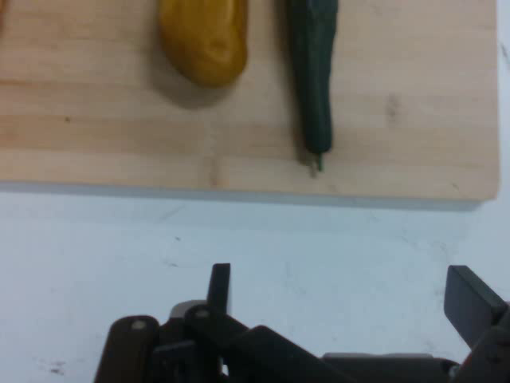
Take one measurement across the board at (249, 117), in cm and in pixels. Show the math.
Real size ~ 11.8 cm
Endpoints: (249, 20), (249, 191)
Size in pixels = 191 - 20 = 171 px
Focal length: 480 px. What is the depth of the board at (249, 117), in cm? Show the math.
Depth = focal length * real size / size in pixels = 480 * 11.8 / 171 = 33.1 cm
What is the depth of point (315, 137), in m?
0.311
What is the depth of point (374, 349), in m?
0.318
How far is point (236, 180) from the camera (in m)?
0.326
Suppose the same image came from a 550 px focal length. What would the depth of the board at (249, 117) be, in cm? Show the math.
Depth = focal length * real size / size in pixels = 550 * 11.8 / 171 = 38.0 cm
